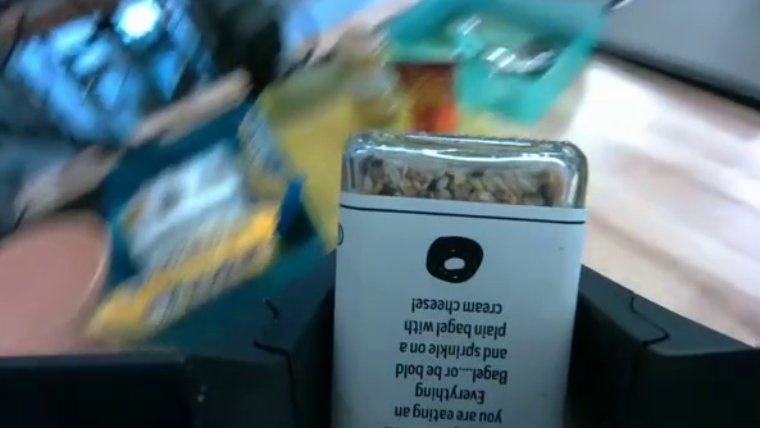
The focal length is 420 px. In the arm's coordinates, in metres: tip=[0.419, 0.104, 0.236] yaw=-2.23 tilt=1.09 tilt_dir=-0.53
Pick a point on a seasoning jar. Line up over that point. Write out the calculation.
Seasoning jar: pixel (462, 230)
Where the gripper would land: (444, 266)
Error right in the picture ~ 0.009 m
Error up in the picture ~ -0.016 m (measured parallel to the ground, though from here the point appears above the landing spot)
Picture right, in the arm's axes = (cos(yaw), sin(yaw)) = (cos(-2.23), sin(-2.23)) = (-0.612, -0.790)
Picture up, in the arm's axes = (-sin(yaw), cos(yaw)) = (0.790, -0.612)
Move = error right * picture right + error up * picture up = 0.009 * (-0.612, -0.790) + (-0.016) * (0.790, -0.612) = (-0.018, 0.003) m
Target = tip + move = (0.419, 0.104) + (-0.018, 0.003) = (0.401, 0.107) m
Distance to move = sqrt((-0.018)**2 + 0.003**2) = 0.018 m
Lined up to begin with (within 0.02 m)? 0.018 < 0.02, so yes
